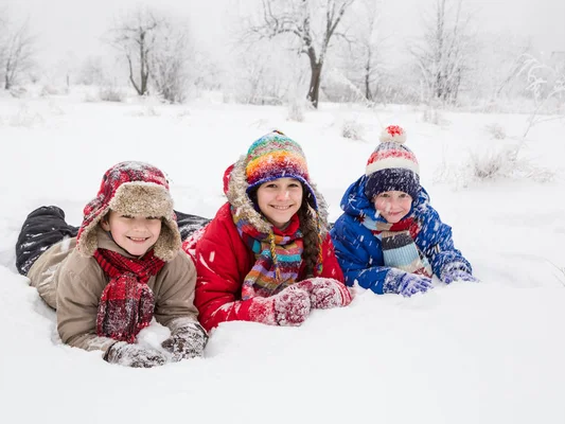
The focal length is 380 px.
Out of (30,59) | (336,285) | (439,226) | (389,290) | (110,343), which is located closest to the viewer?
(110,343)

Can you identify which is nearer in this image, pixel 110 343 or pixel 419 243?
pixel 110 343

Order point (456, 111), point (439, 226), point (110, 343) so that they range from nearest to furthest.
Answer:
point (110, 343) < point (439, 226) < point (456, 111)

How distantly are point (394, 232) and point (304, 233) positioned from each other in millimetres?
730

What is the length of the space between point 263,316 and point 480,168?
144 inches

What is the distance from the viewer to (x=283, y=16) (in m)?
15.5

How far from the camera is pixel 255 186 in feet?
7.30

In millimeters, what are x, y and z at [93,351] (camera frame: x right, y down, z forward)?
(-756, 559, 1535)

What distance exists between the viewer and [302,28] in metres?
15.3

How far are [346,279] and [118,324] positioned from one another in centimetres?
147

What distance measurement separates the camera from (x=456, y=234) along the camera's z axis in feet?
11.2

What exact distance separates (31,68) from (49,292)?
23633 mm

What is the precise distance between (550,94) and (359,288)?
12.5ft

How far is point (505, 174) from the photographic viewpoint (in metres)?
4.45

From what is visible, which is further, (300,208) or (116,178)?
(300,208)

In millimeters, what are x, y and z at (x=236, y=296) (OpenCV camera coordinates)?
(-269, 498, 2268)

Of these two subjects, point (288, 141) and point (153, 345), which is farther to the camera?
point (288, 141)

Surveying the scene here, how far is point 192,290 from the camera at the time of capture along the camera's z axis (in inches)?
82.8

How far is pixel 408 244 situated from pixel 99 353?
202cm

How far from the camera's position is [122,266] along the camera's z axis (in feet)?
6.13

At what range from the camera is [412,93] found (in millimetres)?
17589

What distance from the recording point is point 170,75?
63.8 feet

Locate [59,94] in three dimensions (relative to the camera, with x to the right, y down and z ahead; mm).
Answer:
(-10439, -5491, 17945)
